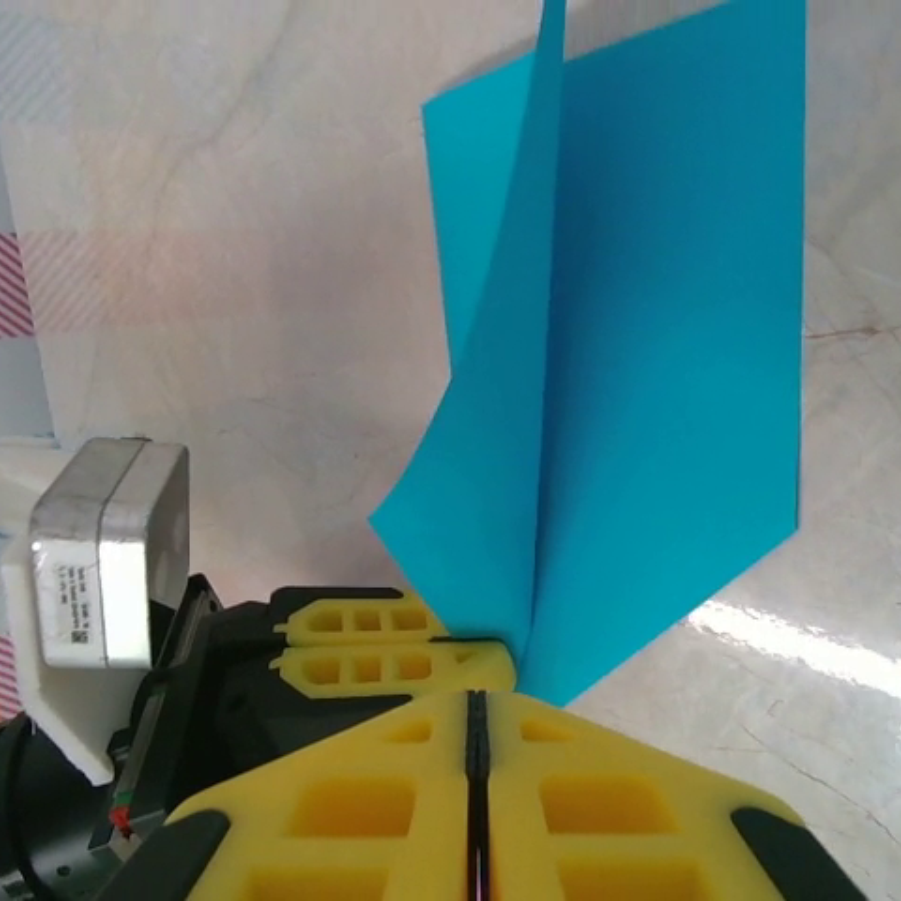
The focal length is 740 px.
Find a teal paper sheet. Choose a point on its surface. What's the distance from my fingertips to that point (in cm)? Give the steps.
Where the fingertips would meet: pixel (477, 731), depth ≈ 9.3 cm
Teal paper sheet: pixel (601, 470), depth ≈ 17.1 cm
Forward = object depth - fingertip depth = 17.1 - 9.3 = 7.8 cm
Right of the fingertips ≈ 3.0 cm
Down from the fingertips ≈ -3.1 cm
Total distance = sqrt(forward^2 + right^2 + down^2) = sqrt(7.8^2 + 3.0^2 + (-3.1)^2) = 8.9 cm
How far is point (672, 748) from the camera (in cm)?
17.8
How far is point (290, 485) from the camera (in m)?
0.30
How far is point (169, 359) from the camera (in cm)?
37.6
